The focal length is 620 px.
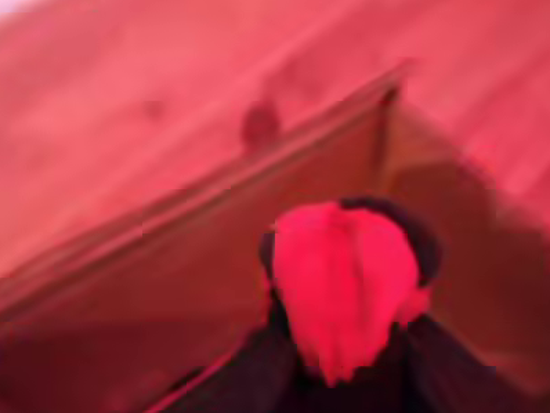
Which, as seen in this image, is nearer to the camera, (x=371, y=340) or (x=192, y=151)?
(x=371, y=340)

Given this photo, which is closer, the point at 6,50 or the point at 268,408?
the point at 268,408

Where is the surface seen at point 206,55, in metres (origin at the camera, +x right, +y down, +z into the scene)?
(-0.050, -0.111, 0.459)

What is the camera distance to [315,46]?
454mm

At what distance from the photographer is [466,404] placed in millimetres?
82

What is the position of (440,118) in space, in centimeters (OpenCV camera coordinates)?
(11.0, -5.9, 40.6)

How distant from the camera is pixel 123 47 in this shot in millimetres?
472

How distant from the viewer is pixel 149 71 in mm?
456

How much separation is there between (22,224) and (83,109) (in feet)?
0.30

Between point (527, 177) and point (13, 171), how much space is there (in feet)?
1.07

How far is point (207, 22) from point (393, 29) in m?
0.14

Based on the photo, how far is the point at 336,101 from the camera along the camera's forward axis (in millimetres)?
422

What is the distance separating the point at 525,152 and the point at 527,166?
0.01 metres

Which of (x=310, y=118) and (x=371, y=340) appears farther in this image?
(x=310, y=118)

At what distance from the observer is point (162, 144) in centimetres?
41.6

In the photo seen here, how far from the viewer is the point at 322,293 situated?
0.328ft

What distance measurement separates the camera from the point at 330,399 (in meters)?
0.10

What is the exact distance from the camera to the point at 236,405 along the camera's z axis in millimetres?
86

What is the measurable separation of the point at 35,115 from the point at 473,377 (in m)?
0.41

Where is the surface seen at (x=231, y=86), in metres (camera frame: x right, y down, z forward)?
(-0.031, -0.085, 0.440)

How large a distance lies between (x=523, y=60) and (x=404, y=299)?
0.38 metres
